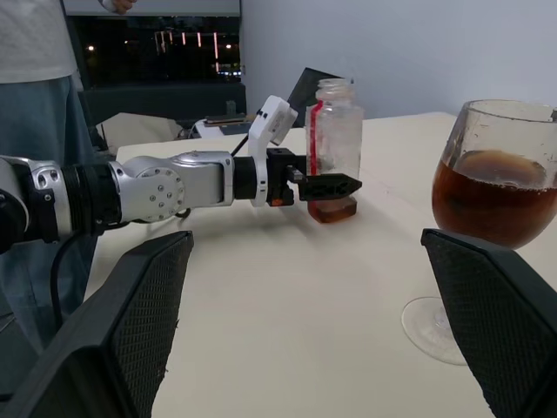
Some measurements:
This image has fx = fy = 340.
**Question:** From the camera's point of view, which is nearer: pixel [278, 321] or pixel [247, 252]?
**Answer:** Pixel [278, 321]

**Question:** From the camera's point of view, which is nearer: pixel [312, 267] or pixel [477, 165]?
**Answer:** Pixel [477, 165]

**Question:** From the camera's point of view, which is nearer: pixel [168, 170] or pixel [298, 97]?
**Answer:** Pixel [168, 170]

